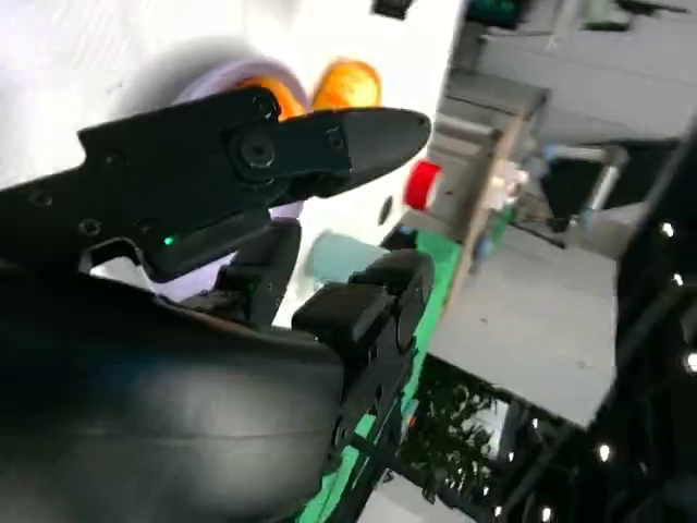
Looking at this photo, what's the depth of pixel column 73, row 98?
21.0 cm
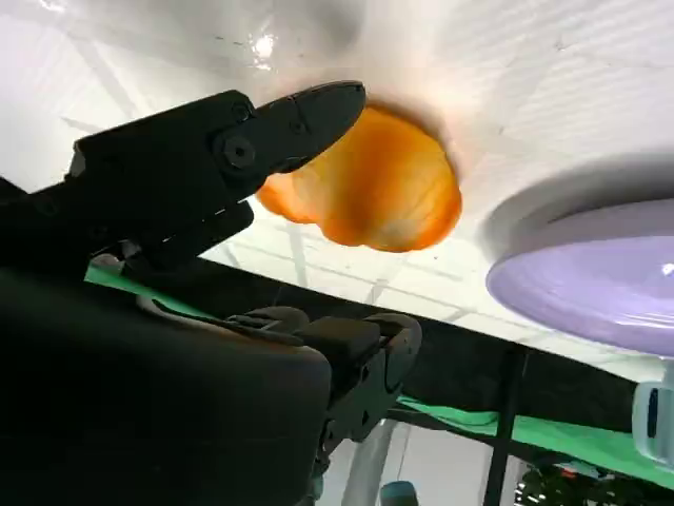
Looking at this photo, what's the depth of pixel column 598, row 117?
13.9 cm
